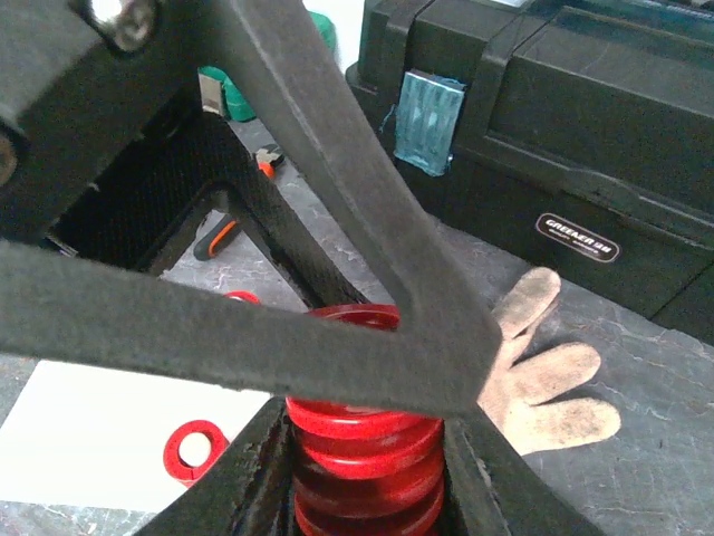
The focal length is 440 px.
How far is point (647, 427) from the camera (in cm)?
29.6
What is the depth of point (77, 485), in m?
0.26
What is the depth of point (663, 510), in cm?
26.6
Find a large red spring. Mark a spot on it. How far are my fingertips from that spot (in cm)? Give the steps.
Where the fingertips would meet: pixel (352, 422), depth ≈ 9.6 cm
Large red spring: pixel (368, 475), depth ≈ 7.4 cm
Ahead = object depth − fingertip depth = 7.4 − 9.6 = -2.2 cm
Right of the fingertips ≈ 0.3 cm
Down from the fingertips ≈ 0.2 cm
Total distance = √(ahead² + right² + down²) = √((-2.2)² + 0.3² + 0.2²) = 2.2 cm
